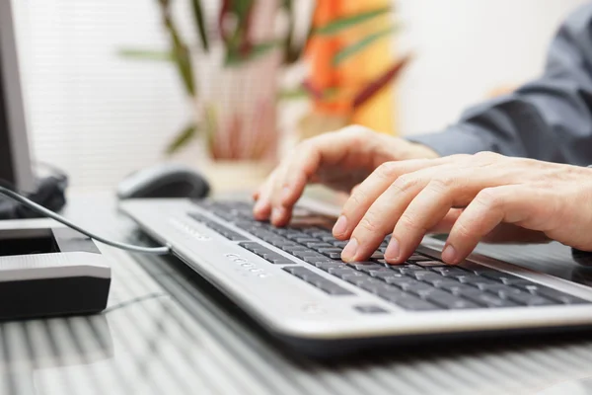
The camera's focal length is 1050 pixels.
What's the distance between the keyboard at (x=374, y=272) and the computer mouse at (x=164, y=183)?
around 50.7 cm
